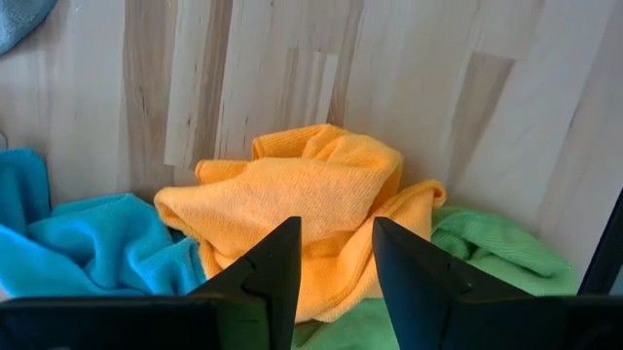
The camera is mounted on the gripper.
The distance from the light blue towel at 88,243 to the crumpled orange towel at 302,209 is nineteen centimetres.
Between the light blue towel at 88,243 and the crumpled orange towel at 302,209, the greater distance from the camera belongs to the light blue towel.
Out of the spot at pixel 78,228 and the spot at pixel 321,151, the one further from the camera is the spot at pixel 78,228.
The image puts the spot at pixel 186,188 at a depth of twenty-four centimetres.
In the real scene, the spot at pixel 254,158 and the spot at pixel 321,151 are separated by six centimetres, point to point.
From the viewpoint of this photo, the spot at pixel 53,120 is twenty-eight centimetres away.
